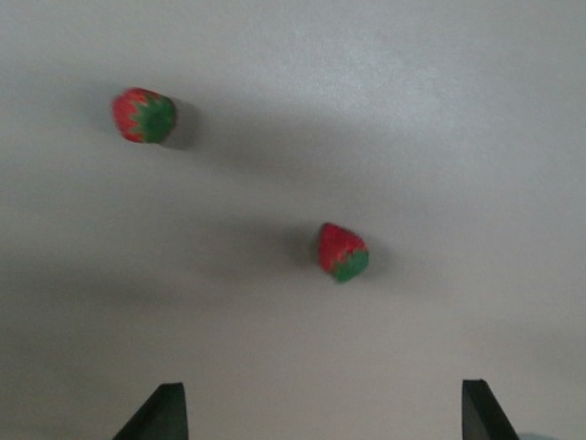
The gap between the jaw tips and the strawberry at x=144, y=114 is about 18.8 centimetres.
